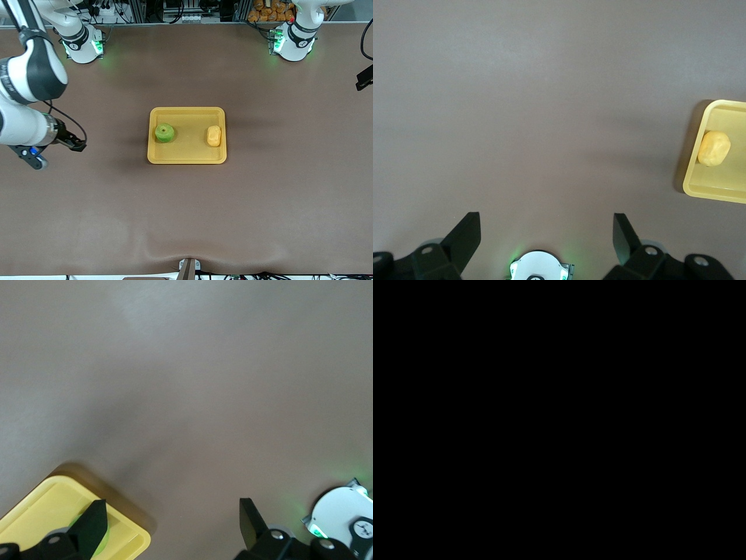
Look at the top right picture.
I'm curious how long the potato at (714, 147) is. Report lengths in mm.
89mm

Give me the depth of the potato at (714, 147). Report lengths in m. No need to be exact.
0.54m

